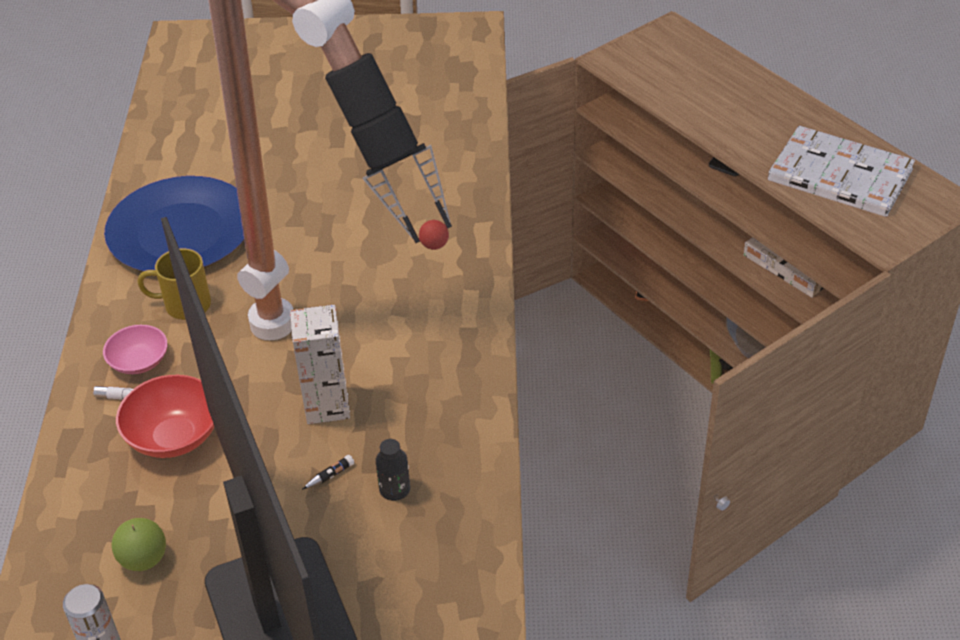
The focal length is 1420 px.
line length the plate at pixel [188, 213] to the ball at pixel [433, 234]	0.78 meters
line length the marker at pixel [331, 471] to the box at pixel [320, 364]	0.16 meters
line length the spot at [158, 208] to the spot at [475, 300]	0.63 meters
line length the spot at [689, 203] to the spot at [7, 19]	2.48 meters
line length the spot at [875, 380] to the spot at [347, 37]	1.47 meters
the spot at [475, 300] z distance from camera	2.42 meters
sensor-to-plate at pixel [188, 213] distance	2.59 meters
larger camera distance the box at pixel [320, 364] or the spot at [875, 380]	the spot at [875, 380]
